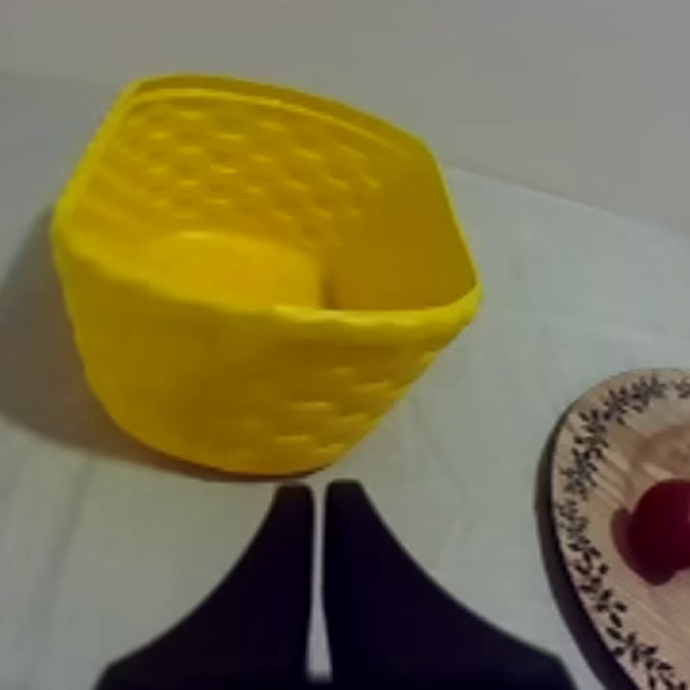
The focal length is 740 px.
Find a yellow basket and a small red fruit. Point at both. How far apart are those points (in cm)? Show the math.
Yellow basket: at (268, 272), depth ≈ 48.9 cm
Small red fruit: at (673, 526), depth ≈ 33.9 cm
Gap in the image plane ≈ 25.6 cm
Depth gap = 48.9 - 33.9 = 15.0 cm
Distance = √(gap in the image plane² + depth gap²) = √(25.6² + 15.0²) = 29.7 cm
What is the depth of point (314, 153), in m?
0.477
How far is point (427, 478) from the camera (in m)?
0.385
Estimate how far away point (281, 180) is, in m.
0.489
